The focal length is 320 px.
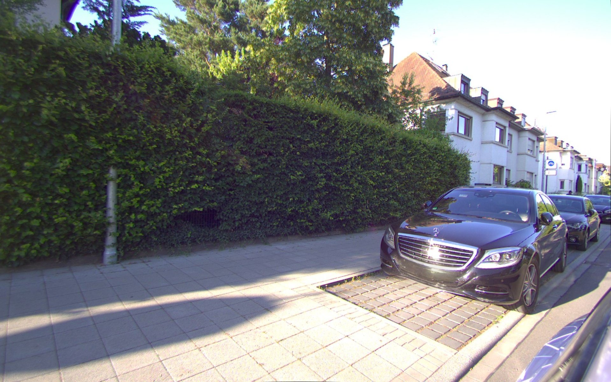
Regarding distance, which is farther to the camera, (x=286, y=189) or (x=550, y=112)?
(x=550, y=112)

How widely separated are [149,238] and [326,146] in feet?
13.3

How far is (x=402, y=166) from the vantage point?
9703 millimetres

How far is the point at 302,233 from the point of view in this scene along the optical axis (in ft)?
24.4

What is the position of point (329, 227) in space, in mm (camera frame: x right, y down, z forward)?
(711, 978, 7980)

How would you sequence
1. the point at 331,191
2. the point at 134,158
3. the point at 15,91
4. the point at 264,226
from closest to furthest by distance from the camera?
1. the point at 15,91
2. the point at 134,158
3. the point at 264,226
4. the point at 331,191

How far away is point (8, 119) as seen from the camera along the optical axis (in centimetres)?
381

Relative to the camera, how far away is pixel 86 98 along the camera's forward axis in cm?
433

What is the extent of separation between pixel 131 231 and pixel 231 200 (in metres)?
1.82

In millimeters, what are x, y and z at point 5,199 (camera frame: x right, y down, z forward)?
(-3671, 142, 3914)

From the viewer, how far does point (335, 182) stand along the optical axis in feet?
24.7

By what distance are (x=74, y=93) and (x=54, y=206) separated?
1.49m

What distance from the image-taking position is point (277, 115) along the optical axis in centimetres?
646

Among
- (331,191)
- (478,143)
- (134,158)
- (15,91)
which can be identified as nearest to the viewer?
(15,91)

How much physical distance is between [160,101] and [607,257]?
1036 centimetres

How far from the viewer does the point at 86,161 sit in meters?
4.43

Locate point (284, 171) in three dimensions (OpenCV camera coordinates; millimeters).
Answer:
(-355, -318, 6654)

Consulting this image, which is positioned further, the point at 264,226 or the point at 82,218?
the point at 264,226

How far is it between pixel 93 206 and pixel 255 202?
2.75 metres

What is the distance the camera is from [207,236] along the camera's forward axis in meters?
5.85

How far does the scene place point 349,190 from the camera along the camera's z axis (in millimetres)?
8067

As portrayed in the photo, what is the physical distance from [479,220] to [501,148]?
23079 mm

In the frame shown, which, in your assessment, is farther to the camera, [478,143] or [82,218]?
[478,143]
